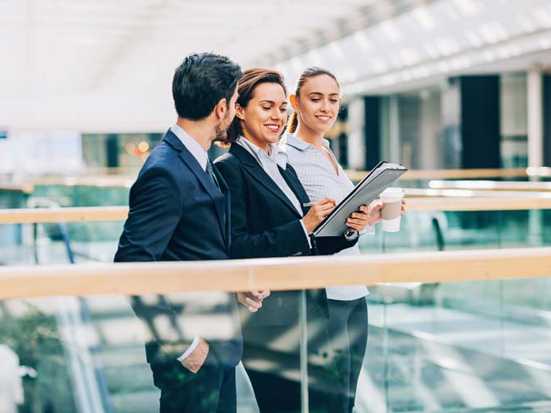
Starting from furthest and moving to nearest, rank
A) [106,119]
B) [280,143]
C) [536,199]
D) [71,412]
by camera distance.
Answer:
1. [106,119]
2. [536,199]
3. [280,143]
4. [71,412]

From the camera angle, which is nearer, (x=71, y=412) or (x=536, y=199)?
(x=71, y=412)

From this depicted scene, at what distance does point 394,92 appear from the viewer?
86.5 feet

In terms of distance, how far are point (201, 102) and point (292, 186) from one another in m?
0.63

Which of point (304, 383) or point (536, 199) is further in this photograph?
point (536, 199)

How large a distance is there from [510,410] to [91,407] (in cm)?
116

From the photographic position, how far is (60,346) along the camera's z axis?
1929 mm

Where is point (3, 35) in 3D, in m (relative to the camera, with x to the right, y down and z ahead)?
(-6.93, -4.37, 21.64)

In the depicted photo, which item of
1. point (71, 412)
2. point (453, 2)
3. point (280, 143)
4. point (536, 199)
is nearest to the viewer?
point (71, 412)

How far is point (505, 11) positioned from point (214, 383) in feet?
48.8

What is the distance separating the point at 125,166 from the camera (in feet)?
129

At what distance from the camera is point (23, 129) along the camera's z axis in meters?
37.0

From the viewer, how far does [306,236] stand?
252 centimetres

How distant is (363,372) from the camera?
2284 millimetres

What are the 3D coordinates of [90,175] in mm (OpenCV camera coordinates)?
(-8290, -1388, 37988)

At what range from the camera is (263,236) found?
247 cm

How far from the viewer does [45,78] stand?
32.6 metres

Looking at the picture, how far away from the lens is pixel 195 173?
2.16 m

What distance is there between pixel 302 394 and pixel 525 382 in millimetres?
681

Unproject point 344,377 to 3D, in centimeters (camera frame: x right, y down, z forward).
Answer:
(18, 44, 219)

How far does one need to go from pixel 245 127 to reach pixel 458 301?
101 cm

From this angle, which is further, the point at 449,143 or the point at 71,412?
the point at 449,143

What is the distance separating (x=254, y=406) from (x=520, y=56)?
1657 centimetres
